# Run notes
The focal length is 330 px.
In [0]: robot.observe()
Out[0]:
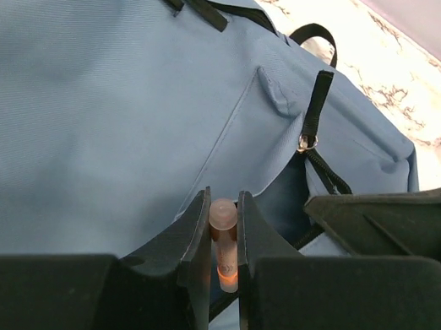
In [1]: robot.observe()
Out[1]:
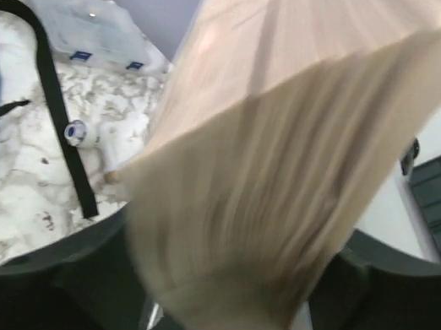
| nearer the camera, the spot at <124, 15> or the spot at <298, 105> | spot at <298, 105> |
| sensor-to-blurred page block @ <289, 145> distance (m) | 0.07 |
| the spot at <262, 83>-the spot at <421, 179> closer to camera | spot at <262, 83> |
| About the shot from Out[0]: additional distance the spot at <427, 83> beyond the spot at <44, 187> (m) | 0.26 |
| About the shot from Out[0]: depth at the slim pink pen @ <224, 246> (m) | 0.13 |
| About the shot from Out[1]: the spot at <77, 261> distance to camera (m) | 0.08 |
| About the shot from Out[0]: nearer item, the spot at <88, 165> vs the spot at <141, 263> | spot at <141, 263> |
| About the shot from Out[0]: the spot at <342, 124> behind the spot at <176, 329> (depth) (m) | 0.22 |
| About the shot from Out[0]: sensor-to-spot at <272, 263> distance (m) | 0.03 |
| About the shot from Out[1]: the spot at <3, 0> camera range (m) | 0.51 |
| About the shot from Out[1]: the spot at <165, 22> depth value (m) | 0.79 |
